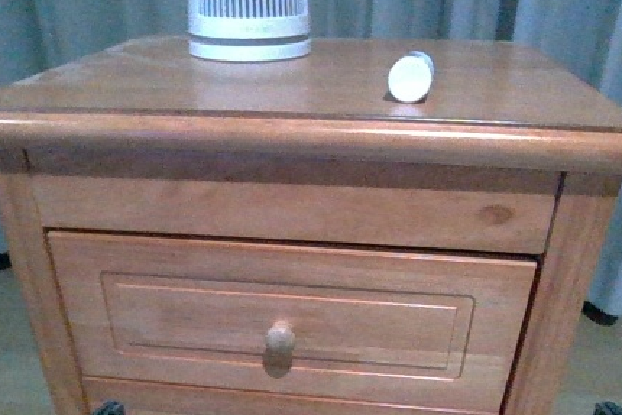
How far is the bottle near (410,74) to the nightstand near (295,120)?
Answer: roughly 0.089 m
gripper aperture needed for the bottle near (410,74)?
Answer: roughly 0.031 m
